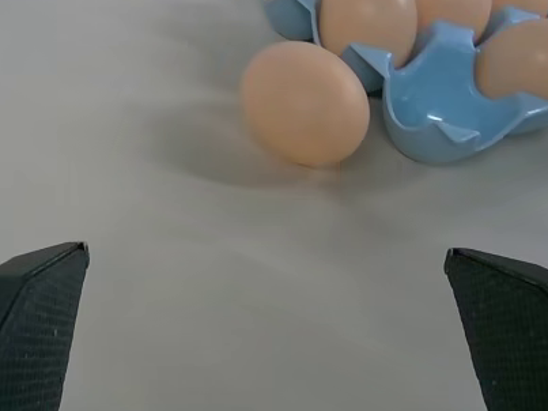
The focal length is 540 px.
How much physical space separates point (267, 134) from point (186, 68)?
0.06 m

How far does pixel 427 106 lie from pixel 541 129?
0.08m

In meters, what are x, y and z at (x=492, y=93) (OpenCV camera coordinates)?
(0.087, -0.045, 0.223)

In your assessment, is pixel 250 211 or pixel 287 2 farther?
pixel 287 2

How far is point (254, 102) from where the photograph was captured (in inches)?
7.25

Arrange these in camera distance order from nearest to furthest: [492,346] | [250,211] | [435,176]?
[492,346], [250,211], [435,176]

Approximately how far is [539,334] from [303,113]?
123 millimetres

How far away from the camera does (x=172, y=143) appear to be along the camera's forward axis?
0.19m

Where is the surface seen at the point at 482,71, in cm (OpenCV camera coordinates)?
(8.3, -5.4, 22.5)

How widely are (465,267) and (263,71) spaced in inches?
4.27

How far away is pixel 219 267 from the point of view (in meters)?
0.16

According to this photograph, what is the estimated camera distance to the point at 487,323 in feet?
0.30

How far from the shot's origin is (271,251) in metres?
0.17

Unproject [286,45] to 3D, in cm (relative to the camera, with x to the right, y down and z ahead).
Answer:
(0.4, -5.6, 19.2)

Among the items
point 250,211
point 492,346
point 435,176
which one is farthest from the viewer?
point 435,176

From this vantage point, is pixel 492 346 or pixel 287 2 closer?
pixel 492 346

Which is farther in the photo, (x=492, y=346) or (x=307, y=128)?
(x=307, y=128)

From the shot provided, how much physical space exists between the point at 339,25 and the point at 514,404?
17.1 cm

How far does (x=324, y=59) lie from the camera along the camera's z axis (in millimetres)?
191

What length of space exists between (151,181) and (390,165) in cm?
9.6

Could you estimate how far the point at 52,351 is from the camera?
0.08 m

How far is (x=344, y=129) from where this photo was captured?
19.1 cm

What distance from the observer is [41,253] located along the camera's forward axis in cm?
8.8
